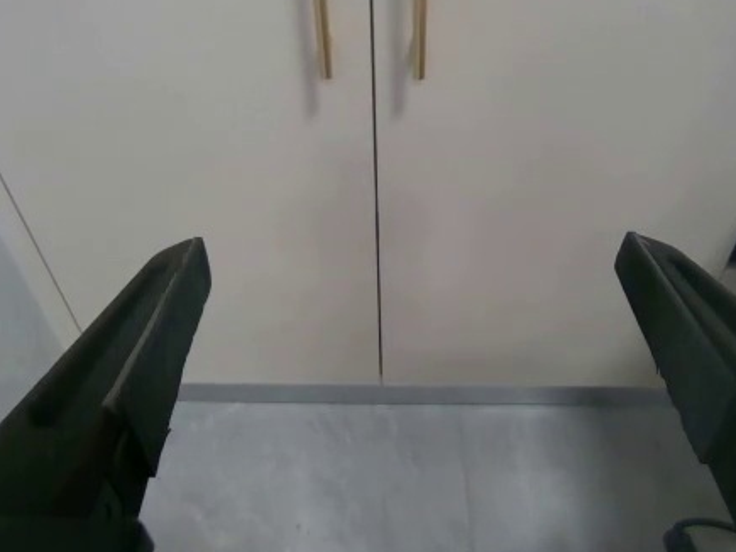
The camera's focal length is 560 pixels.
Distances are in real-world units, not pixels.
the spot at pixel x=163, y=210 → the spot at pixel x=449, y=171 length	30 cm
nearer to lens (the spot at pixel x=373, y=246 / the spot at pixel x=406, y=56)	the spot at pixel x=406, y=56
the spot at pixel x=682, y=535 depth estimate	71 cm
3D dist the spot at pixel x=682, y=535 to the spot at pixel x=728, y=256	37 cm
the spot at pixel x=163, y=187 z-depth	57 cm
